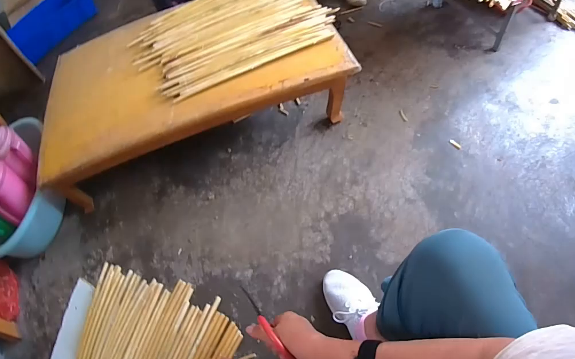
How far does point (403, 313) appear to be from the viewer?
1.418 feet

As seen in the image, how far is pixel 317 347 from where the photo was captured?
41.0 centimetres

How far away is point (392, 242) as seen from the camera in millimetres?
859

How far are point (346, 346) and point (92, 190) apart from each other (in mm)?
955

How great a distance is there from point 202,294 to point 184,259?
0.106 metres

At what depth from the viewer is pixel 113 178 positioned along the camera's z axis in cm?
104.5

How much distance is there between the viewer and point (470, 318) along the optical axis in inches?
13.68

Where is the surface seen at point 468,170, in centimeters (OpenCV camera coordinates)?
(52.7, -2.0, 94.0)

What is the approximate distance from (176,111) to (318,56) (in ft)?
1.263

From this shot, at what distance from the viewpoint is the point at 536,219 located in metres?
0.813

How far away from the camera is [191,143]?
42.39 inches

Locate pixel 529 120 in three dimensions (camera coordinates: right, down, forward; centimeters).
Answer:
(83.0, -19.8, 100.1)

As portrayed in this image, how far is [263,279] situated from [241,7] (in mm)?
793

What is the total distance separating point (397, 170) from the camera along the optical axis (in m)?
0.962

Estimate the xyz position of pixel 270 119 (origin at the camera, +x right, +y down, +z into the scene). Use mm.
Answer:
(-55, -184, 1094)

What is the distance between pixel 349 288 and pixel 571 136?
0.955m

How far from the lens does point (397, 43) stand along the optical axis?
4.094 ft
